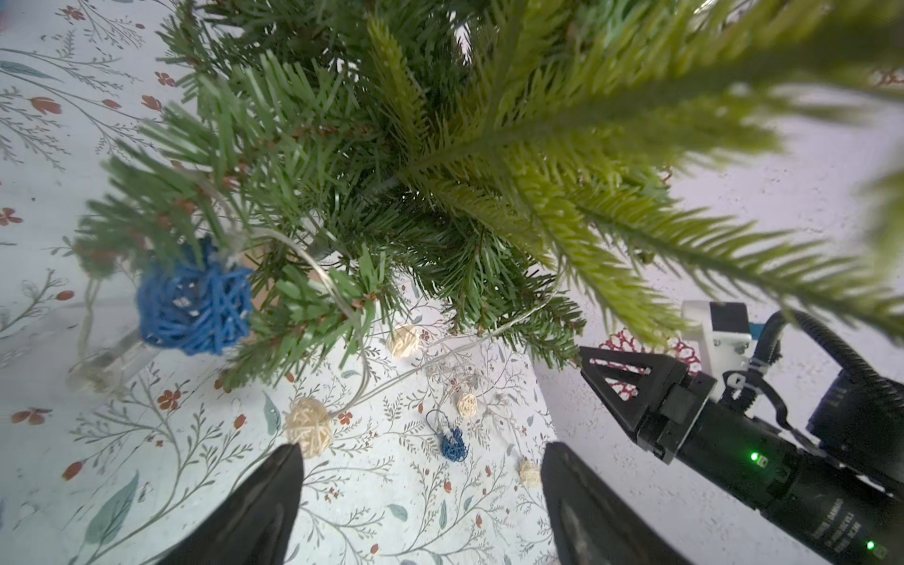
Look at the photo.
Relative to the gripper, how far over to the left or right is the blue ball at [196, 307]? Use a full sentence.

Laterally, the blue ball at [196, 307] lies away from the gripper tips by 6.2 cm left.

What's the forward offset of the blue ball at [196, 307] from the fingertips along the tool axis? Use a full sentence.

The approach-axis offset between the TCP and the blue ball at [196, 307] is 1.0 cm.

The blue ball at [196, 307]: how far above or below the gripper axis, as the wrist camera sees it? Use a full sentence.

In the gripper frame, the vertical correction needed to align with the blue ball at [196, 307] is 4.4 cm up.

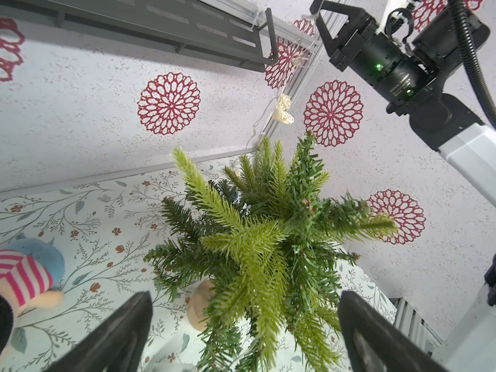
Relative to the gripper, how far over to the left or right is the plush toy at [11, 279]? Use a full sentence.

Laterally, the plush toy at [11, 279] lies away from the gripper tips by 32.1 cm left.

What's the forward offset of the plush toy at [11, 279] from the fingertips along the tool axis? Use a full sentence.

The approach-axis offset between the TCP and the plush toy at [11, 279] is 13.2 cm.

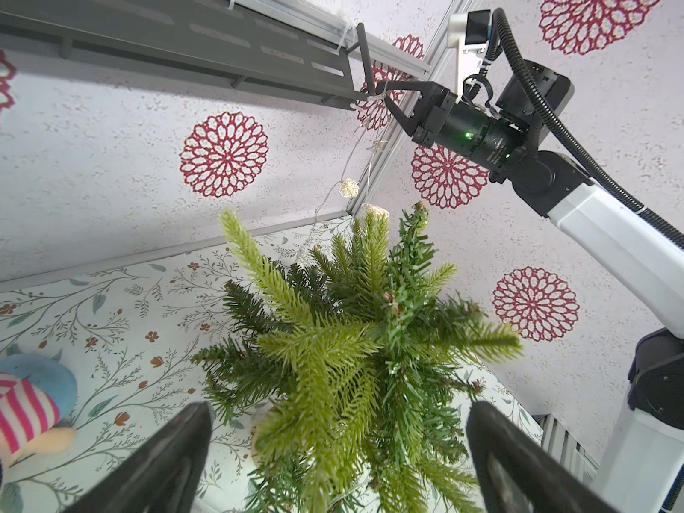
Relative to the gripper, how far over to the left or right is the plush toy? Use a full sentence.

Laterally, the plush toy lies away from the gripper tips by 32.1 cm left.

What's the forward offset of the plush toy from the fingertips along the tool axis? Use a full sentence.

The approach-axis offset between the TCP and the plush toy is 12.9 cm.

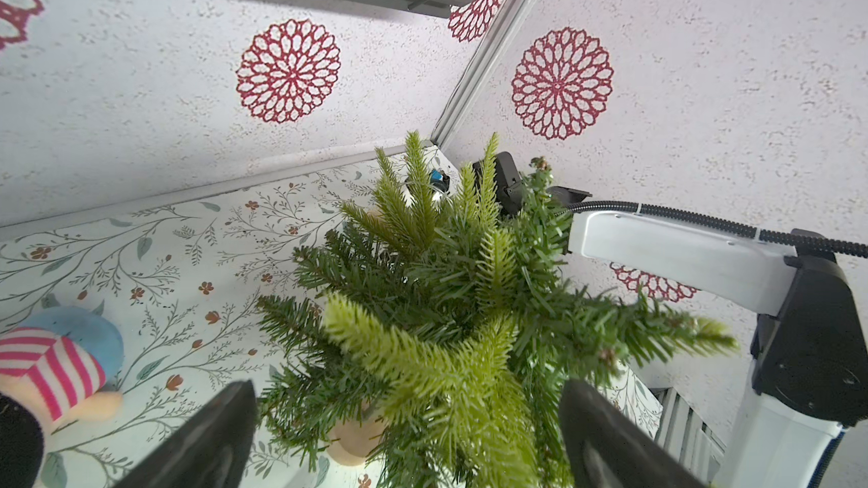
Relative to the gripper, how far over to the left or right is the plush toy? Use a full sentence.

Laterally, the plush toy lies away from the gripper tips by 31.2 cm left.

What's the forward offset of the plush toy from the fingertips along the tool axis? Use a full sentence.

The approach-axis offset between the TCP and the plush toy is 12.3 cm.

